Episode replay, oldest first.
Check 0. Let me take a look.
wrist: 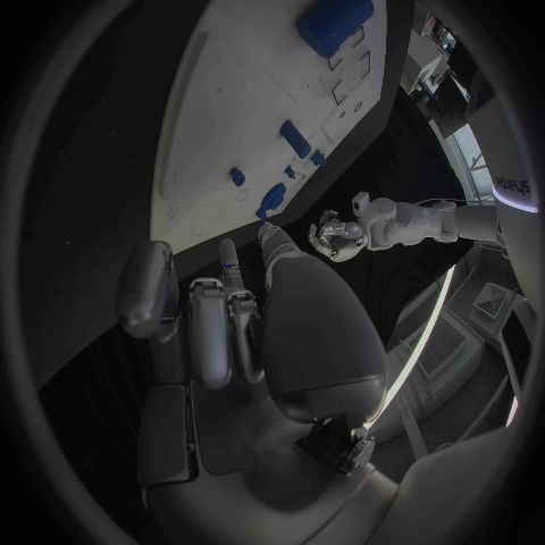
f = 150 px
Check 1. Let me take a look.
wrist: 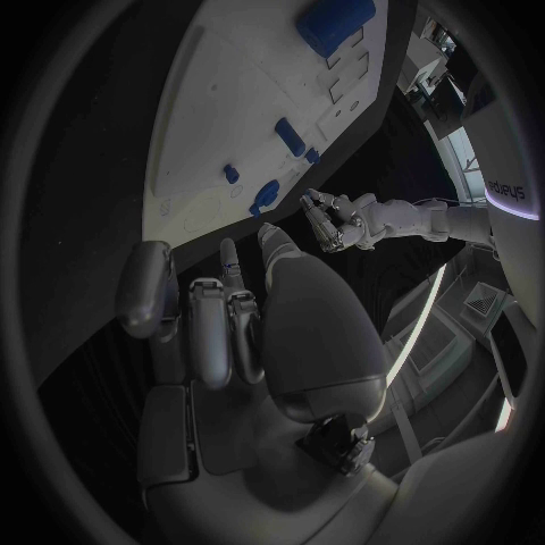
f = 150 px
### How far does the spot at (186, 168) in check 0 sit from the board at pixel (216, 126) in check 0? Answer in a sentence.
Measured in 3D, the distance from the board at pixel (216, 126) in check 0 to the spot at (186, 168) in check 0 is 3.6 cm.

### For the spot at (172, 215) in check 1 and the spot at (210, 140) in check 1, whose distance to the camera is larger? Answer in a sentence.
From the camera's viewpoint, the farther of the spot at (172, 215) in check 1 and the spot at (210, 140) in check 1 is the spot at (172, 215) in check 1.

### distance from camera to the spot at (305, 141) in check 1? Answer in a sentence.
The camera is separated from the spot at (305, 141) in check 1 by 23.3 cm.

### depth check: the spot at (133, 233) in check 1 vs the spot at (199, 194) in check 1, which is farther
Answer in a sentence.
Between the spot at (199, 194) in check 1 and the spot at (133, 233) in check 1, the one that lies farther from the camera is the spot at (199, 194) in check 1.

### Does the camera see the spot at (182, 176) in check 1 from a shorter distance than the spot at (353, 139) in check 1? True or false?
True.

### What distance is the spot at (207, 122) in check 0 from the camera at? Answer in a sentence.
The spot at (207, 122) in check 0 sits 8.5 cm from the camera.

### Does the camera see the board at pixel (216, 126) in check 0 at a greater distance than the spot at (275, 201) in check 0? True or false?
False.

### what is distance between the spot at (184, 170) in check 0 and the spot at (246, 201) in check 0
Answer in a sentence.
The vector from the spot at (184, 170) in check 0 to the spot at (246, 201) in check 0 has a length of 16.0 cm.

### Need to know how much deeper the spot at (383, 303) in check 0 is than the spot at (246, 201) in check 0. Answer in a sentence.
The camera's distance to the spot at (383, 303) in check 0 is greater than its distance to the spot at (246, 201) in check 0 by 75.5 cm.

